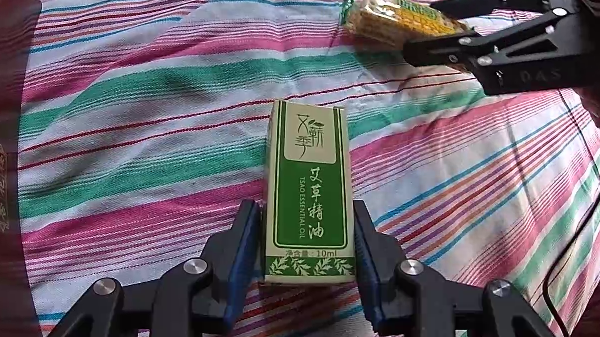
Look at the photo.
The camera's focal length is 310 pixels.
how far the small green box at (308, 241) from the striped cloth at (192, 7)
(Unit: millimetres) 147 millimetres
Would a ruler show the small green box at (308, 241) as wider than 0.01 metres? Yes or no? Yes
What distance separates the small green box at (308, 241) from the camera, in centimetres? 10.0 centimetres
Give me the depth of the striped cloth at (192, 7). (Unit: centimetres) 16.7 centimetres
